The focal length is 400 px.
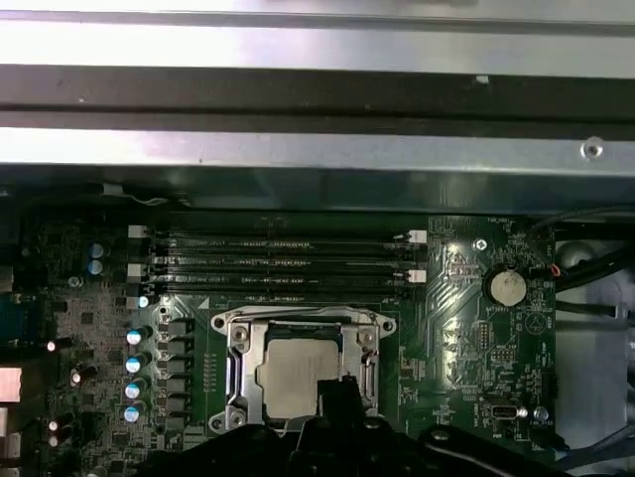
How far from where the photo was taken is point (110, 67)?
0.072 m

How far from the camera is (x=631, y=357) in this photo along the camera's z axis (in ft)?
0.770

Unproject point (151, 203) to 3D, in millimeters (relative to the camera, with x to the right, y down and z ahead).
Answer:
(-86, -21, 207)

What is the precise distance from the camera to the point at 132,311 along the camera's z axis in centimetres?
22.0

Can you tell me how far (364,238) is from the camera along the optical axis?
220mm

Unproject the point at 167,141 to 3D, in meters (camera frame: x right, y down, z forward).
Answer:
(-0.028, -0.019, 0.073)

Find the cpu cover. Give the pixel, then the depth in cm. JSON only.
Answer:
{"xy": [239, 363], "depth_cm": 21.5}

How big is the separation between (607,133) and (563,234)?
7.55 inches

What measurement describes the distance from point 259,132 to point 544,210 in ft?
0.593

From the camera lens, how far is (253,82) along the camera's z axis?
72 millimetres

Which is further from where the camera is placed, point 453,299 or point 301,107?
point 453,299

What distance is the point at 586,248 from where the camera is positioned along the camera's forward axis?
238 mm

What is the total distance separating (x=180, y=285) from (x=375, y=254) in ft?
0.360

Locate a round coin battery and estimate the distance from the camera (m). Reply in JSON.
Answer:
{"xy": [506, 288], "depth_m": 0.216}

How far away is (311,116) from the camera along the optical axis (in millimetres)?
73

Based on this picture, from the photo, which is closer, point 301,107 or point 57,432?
point 301,107

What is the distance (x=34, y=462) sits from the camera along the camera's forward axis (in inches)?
8.28
